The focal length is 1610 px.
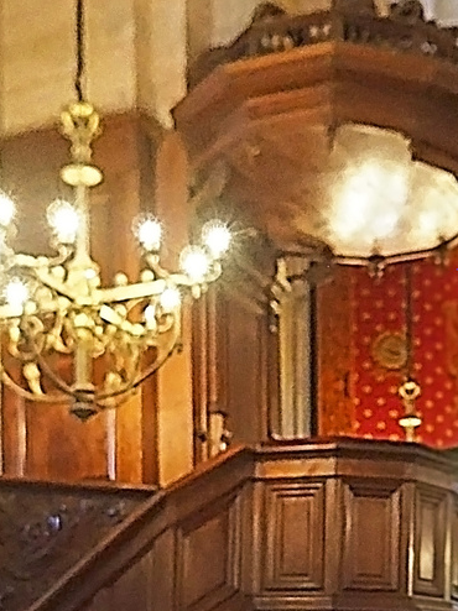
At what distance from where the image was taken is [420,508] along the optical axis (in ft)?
21.7

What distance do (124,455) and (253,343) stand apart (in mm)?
1345

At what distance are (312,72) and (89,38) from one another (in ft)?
4.25

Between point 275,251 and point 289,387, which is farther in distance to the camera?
point 289,387

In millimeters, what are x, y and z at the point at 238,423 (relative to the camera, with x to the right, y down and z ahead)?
(49, 629, 8573)

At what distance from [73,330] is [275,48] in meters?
1.83

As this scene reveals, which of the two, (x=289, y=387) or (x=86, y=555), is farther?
(x=289, y=387)

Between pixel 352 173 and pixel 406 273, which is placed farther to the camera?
pixel 406 273

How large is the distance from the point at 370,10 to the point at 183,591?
3027 millimetres

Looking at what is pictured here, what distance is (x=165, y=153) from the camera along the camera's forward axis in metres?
8.17

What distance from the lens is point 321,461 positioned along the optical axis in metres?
6.44

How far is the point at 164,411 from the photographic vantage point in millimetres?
7894

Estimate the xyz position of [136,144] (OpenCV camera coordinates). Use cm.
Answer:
(-45, -79, 805)

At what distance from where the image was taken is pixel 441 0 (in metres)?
12.8

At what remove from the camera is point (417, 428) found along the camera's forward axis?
11.4 metres

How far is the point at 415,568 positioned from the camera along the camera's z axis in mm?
6566

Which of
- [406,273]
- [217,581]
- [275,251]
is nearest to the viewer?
[217,581]

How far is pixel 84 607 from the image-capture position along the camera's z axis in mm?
6478

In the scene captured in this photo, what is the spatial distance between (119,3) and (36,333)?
7.35 ft

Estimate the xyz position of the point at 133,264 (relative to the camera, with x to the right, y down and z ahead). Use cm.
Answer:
(-46, -20, 785)

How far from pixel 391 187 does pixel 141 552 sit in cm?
326

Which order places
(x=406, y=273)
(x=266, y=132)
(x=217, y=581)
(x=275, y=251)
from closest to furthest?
(x=217, y=581) → (x=266, y=132) → (x=275, y=251) → (x=406, y=273)

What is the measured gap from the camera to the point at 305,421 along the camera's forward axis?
12.1 metres
